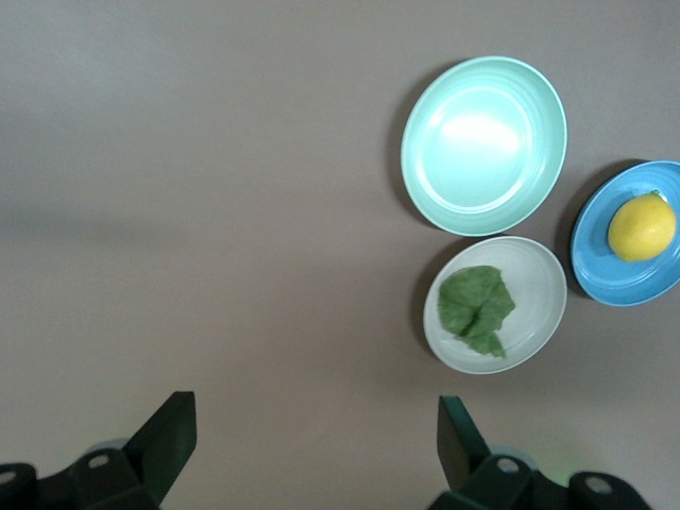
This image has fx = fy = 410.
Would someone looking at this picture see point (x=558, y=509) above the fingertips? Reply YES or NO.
NO.
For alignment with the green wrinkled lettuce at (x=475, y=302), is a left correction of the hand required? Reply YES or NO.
NO
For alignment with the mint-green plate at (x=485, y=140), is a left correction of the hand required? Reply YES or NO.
NO
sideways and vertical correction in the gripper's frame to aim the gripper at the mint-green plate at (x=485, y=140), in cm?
It's 17.6 cm right and 17.3 cm up.
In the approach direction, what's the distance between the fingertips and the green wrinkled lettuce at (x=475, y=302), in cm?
Looks like 37.0 cm.
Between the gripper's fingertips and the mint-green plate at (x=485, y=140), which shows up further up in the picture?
In the picture, the mint-green plate at (x=485, y=140) appears further up.
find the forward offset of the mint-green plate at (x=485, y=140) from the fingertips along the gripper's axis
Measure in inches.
13.1 in forward.
